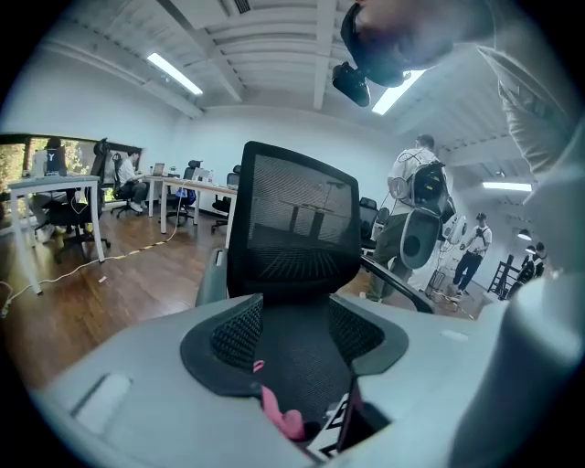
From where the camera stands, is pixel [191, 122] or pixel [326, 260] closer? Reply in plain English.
Pixel [326, 260], by the look of it.
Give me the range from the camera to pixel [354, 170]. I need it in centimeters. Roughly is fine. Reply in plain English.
The depth is 239 centimetres.
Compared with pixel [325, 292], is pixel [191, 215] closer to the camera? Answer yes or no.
no
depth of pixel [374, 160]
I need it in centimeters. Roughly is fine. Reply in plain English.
That's 230 centimetres.
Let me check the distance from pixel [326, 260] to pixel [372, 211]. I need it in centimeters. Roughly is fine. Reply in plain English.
Around 221 centimetres, point to point.
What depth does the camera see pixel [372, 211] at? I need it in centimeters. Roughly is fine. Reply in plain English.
221 centimetres.
